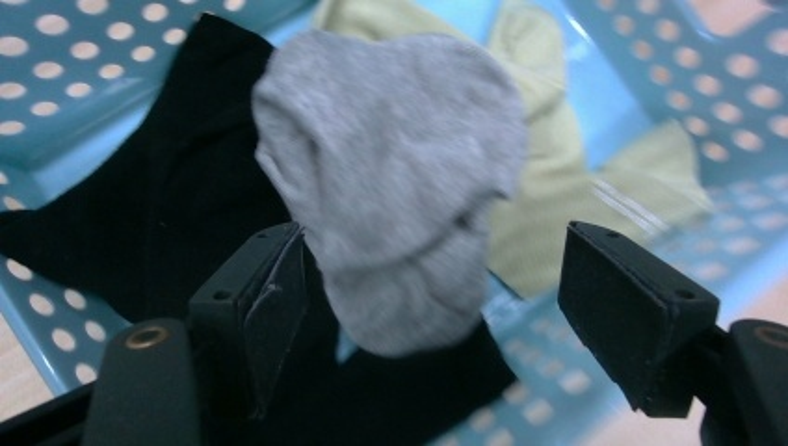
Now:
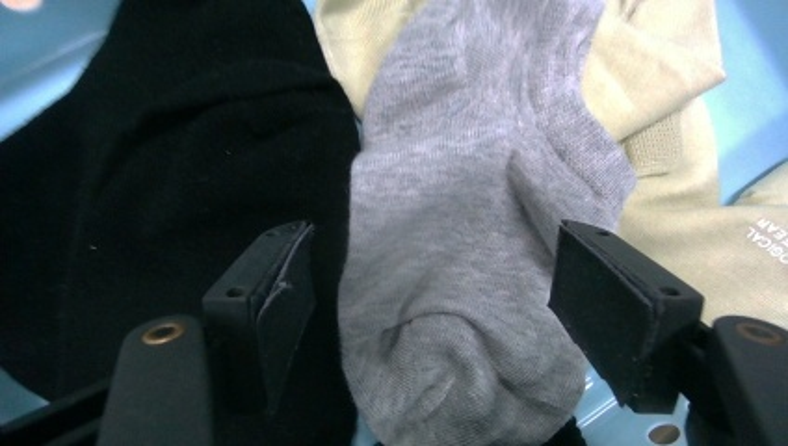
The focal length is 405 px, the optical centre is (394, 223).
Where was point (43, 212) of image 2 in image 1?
[129, 204]
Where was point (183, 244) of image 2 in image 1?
[218, 220]
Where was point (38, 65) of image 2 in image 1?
[115, 112]
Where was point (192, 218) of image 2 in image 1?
[224, 203]
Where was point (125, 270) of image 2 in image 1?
[183, 238]
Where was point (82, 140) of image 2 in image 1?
[150, 157]
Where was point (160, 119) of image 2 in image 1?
[201, 141]
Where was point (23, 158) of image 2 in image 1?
[117, 171]
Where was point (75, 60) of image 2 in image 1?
[138, 106]
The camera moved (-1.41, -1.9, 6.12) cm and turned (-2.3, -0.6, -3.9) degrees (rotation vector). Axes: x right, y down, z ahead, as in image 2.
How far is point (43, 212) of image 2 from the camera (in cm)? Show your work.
In image 1: (129, 204)
Lens distortion: small
Without the rotation = (129, 204) rotated by (2.3, 0.6, 3.9) degrees = (137, 170)
Shift in x = 137 − 43 = 94 px
Pixels from centre = 137 − 394 = -257 px
Depth = (focal length × move right − pixels from centre × move ahead) ÷ shift = (405 × (-1.41) − (-257) × 6.12) ÷ 94 = (-571.05 − (-1572.84)) ÷ 94 = 1001.79 ÷ 94 = 10.7 cm
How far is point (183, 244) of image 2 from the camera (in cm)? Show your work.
In image 1: (218, 220)
Lens distortion: small
Without the rotation = (218, 220) rotated by (2.3, 0.6, 3.9) degrees = (224, 192)
Shift in y = 192 − 244 = -52 px
Pixels from centre = 192 − 223 = -31 px
Depth = (focal length × move down − pixels from centre × move ahead) ÷ shift = (405 × (-1.9) − (-31) × 6.12) ÷ (-52) = (-769.5 − (-189.72)) ÷ (-52) = -579.78 ÷ (-52) = 11.1 cm
